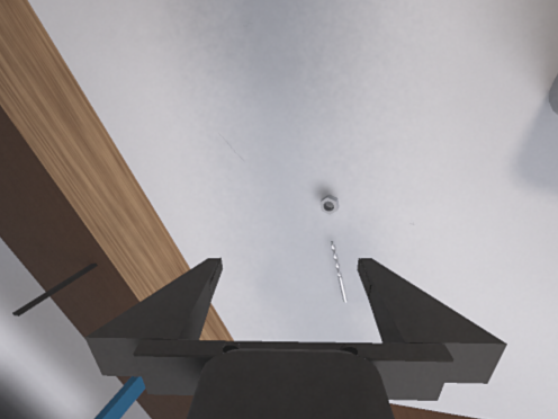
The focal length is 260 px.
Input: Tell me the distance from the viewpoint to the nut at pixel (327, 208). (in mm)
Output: 208
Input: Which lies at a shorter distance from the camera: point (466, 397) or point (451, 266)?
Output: point (451, 266)
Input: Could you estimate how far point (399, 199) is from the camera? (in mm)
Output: 185
